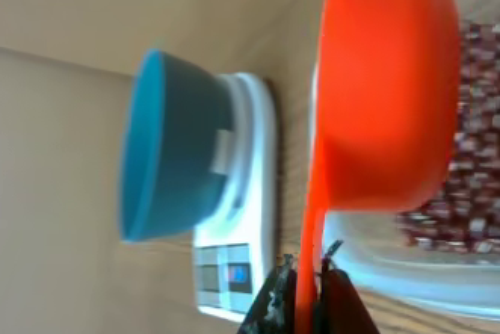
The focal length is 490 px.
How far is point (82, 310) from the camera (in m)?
1.058
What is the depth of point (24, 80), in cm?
104.7
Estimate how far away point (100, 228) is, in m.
1.109
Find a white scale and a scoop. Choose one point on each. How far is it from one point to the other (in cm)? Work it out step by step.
White scale: pixel (236, 233), depth ~ 40.9 cm
Scoop: pixel (390, 17), depth ~ 9.7 cm
Difference across the image ~ 14.6 cm
Depth difference = 40.9 - 9.7 = 31.2 cm
Total distance = sqrt(difference across the image**2 + depth difference**2) = sqrt(14.6**2 + 31.2**2) = 34.4 cm
